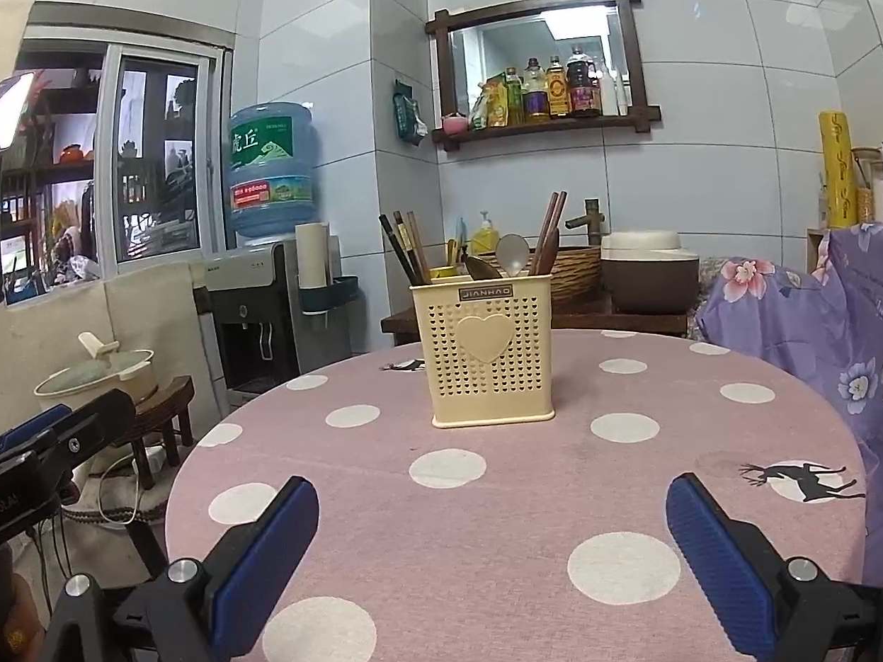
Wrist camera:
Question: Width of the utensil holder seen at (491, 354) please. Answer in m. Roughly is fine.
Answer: Probably around 0.13 meters.

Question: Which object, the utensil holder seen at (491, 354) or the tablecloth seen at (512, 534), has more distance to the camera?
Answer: Looks like the utensil holder.

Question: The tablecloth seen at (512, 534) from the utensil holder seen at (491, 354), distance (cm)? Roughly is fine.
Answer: It's about 20 centimeters.

